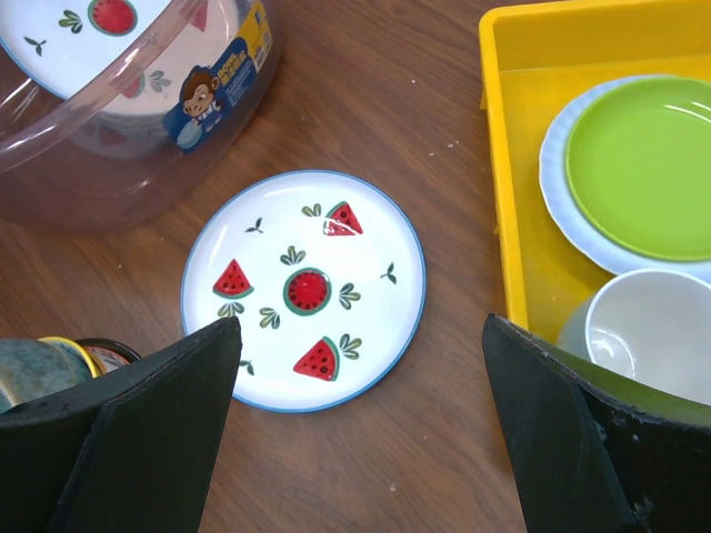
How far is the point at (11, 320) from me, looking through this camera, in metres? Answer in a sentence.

In camera coordinates, the point at (11, 320) has a depth of 0.408 metres.

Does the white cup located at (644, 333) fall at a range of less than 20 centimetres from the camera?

no

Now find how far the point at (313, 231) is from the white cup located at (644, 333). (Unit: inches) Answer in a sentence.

A straight line from the white cup located at (644, 333) to the point at (313, 231) would be 10.5 inches long.

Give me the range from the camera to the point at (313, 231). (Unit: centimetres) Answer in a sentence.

From the lens, the point at (313, 231) is about 38.5 centimetres away.

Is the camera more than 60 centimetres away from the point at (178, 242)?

no

